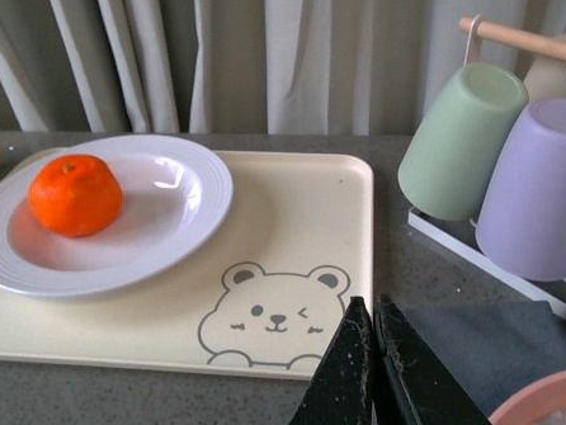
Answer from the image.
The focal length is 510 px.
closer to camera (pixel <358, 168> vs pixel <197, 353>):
pixel <197, 353>
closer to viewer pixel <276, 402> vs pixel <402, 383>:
pixel <402, 383>
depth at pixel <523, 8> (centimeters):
45
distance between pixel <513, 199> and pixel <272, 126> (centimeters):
35
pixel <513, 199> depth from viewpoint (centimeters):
31
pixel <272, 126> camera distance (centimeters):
61
